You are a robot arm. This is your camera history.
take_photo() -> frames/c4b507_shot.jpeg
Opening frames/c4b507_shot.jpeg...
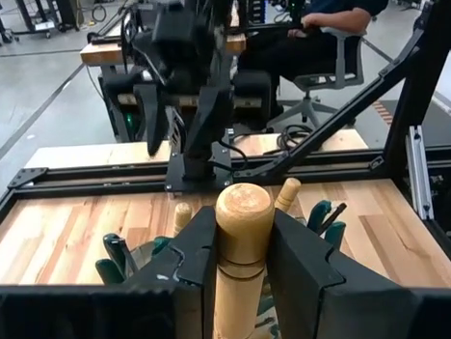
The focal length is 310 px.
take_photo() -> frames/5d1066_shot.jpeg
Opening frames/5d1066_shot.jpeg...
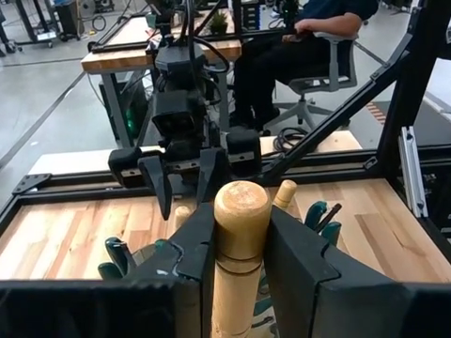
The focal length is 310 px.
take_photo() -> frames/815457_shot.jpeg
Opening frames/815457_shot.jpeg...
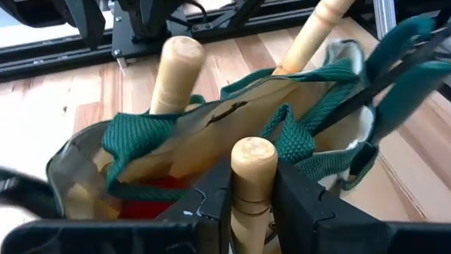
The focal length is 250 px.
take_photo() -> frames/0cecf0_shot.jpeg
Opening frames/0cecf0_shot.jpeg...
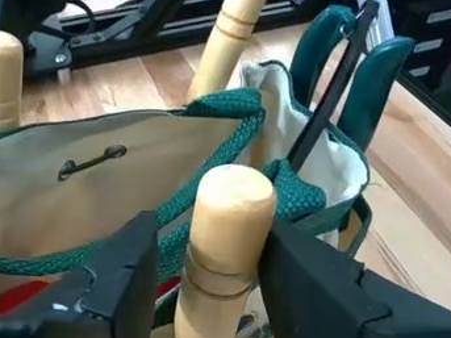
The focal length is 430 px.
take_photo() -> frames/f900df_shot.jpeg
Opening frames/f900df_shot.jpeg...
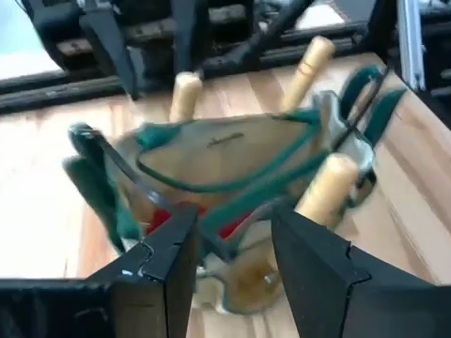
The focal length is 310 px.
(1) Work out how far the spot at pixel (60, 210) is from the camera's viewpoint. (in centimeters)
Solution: 35.6
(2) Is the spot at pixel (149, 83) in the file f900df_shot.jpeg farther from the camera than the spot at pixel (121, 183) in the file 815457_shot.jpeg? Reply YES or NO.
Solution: YES.
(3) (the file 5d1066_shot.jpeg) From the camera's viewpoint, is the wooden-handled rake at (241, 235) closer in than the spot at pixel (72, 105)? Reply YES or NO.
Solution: YES.
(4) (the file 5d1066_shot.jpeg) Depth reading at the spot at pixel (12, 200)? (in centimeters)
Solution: 58.7
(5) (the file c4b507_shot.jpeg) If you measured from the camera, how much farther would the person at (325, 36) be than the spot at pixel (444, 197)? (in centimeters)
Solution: 116.4
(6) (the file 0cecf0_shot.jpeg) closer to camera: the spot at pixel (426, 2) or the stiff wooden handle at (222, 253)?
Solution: stiff wooden handle at (222, 253)
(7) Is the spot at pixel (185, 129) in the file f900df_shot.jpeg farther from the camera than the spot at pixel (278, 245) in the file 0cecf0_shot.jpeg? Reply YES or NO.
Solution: YES.
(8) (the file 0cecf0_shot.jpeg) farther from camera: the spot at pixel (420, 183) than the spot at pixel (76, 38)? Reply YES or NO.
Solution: NO.
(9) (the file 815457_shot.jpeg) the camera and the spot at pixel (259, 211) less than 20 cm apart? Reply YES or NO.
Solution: YES.
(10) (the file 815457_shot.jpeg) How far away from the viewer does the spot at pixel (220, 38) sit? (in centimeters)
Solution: 43.1
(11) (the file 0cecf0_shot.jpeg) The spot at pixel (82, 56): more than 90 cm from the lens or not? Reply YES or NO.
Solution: NO.
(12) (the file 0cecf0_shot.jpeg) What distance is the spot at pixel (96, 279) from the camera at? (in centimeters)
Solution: 6.8
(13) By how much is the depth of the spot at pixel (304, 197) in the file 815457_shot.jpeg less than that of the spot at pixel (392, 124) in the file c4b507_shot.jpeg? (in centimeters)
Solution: 47.8
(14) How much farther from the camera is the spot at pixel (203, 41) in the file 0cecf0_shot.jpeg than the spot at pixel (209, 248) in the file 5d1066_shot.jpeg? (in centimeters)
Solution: 38.9
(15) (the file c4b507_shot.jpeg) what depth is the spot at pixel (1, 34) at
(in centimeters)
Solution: 465.0
